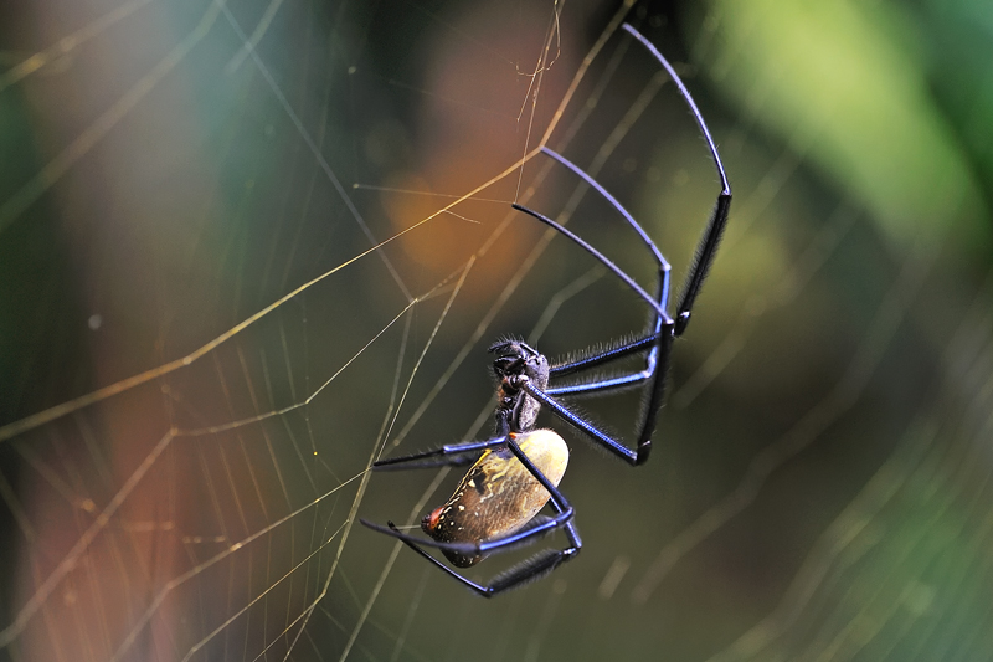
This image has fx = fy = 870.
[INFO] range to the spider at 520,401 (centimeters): 14.6
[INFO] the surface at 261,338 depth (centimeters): 14.2
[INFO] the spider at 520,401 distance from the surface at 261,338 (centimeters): 4.4
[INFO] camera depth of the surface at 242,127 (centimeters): 12.6
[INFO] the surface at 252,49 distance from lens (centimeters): 12.3
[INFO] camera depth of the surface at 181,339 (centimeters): 12.7
